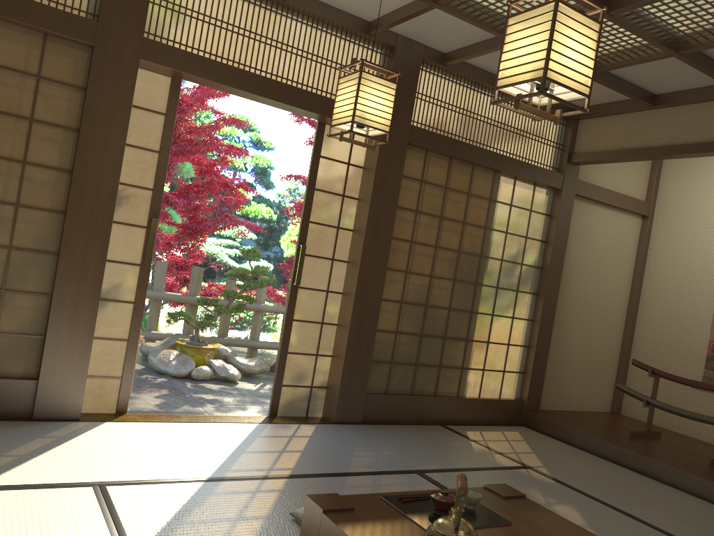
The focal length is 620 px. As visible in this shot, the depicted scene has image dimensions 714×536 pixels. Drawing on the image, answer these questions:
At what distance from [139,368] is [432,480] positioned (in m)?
3.38

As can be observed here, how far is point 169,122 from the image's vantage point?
160 inches

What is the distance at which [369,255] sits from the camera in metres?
4.73

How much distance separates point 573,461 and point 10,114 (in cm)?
448

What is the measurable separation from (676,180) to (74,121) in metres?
5.62

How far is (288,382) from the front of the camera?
4.69 metres

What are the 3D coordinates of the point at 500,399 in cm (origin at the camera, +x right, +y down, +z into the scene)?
(131, 120, 564)

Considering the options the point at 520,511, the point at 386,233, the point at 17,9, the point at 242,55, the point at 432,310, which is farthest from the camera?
the point at 432,310

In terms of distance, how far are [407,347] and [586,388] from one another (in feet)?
7.65

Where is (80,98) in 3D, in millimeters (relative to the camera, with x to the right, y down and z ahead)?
(-1650, -1013, 3691)

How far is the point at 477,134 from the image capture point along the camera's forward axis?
5289mm

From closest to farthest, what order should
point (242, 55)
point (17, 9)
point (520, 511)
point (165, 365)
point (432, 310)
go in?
1. point (520, 511)
2. point (17, 9)
3. point (242, 55)
4. point (432, 310)
5. point (165, 365)

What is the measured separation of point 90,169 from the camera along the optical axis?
3.67 m

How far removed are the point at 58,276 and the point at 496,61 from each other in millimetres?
3569

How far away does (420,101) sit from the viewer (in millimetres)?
4955

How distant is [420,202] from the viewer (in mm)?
5039

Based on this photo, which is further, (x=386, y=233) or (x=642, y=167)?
(x=642, y=167)

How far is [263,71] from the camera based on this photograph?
4261 mm

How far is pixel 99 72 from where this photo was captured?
12.0 feet

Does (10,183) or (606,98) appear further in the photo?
(606,98)

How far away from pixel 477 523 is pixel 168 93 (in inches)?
127

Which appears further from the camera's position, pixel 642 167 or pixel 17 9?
pixel 642 167

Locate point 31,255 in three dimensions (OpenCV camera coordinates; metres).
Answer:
(-1.91, -0.07, 3.63)
